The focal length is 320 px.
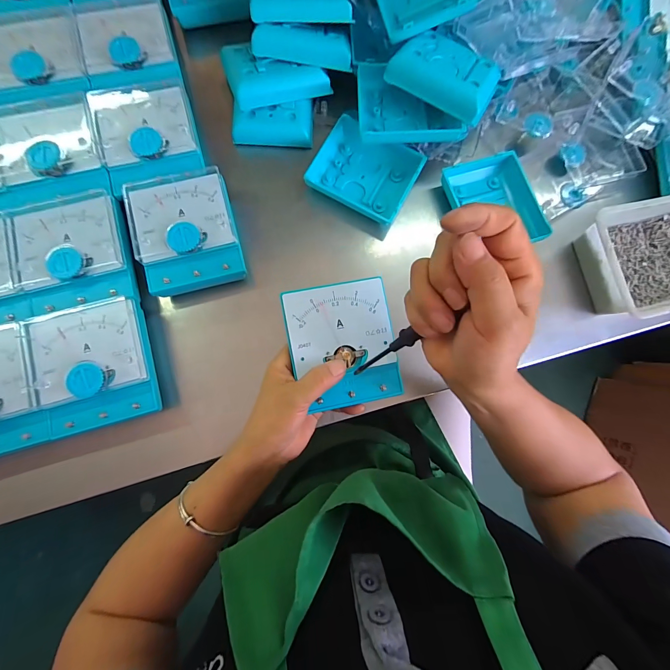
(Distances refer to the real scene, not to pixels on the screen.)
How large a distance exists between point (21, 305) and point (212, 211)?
20.6 cm

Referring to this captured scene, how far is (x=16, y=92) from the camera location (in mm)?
342

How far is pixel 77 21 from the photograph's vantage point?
1.157 feet

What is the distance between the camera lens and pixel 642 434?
3.576 feet

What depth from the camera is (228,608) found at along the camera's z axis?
7.80 inches

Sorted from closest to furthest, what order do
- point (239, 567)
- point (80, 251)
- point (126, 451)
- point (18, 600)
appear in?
1. point (239, 567)
2. point (80, 251)
3. point (126, 451)
4. point (18, 600)

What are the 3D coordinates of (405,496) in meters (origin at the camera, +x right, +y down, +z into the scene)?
(0.056, 0.130, 0.255)

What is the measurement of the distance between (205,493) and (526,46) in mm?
575

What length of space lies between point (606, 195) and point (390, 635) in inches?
20.27

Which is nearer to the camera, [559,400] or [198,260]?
[198,260]

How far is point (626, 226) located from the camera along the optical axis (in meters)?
0.366

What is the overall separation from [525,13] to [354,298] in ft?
1.181

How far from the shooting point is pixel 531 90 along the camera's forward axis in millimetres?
414

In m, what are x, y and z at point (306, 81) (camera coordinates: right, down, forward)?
(-0.033, -0.289, 0.363)

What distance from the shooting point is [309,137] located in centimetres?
37.6

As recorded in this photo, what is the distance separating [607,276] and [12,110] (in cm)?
65.7

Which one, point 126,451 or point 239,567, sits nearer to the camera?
point 239,567

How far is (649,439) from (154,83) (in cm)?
158.5

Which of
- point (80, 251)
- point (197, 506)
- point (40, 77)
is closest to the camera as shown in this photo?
point (197, 506)

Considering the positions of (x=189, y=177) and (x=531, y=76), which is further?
(x=531, y=76)

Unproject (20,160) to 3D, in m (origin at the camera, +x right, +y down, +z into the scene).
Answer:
(-0.317, -0.176, 0.321)

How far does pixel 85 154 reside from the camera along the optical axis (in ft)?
1.072

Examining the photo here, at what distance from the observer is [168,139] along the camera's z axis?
33.9cm
